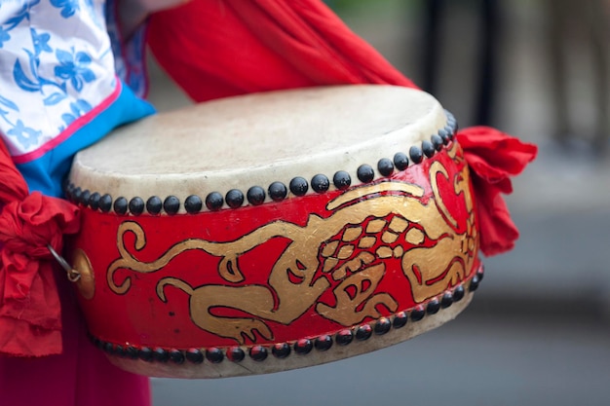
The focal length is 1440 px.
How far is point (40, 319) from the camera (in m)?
1.161
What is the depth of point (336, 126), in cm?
122.5
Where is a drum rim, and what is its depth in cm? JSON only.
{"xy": [269, 192], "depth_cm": 113.5}
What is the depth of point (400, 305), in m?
1.174
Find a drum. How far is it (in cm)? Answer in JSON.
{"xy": [274, 231], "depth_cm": 113.5}
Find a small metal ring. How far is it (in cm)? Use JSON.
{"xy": [64, 265], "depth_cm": 119.0}
